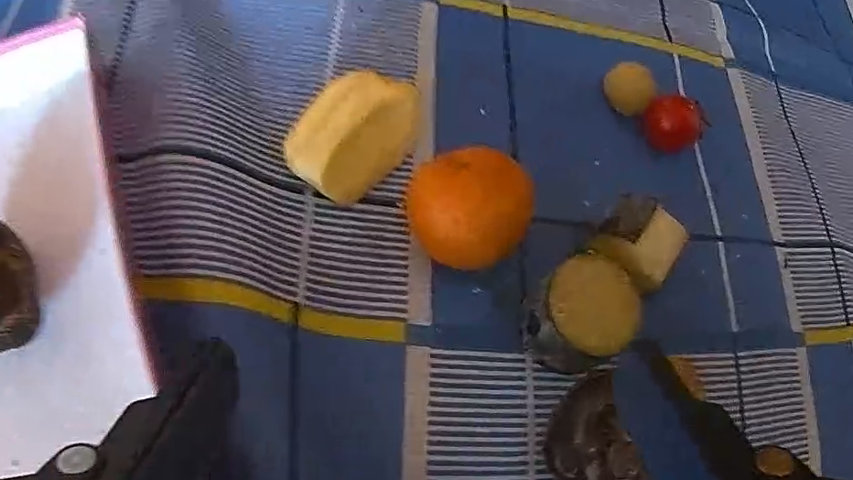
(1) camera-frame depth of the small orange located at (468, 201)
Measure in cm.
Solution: Somewhere near 17.2 centimeters.
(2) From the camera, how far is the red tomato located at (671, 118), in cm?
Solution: It's 22.9 centimeters away.
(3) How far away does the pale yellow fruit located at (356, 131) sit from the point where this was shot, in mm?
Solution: 187 millimeters, roughly.
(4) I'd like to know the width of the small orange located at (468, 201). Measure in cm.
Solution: My estimate is 4.1 centimeters.
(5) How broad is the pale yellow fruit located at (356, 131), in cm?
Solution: Just about 4.6 centimeters.
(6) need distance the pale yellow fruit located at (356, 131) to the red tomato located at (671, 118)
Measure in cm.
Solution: About 13.8 centimeters apart.
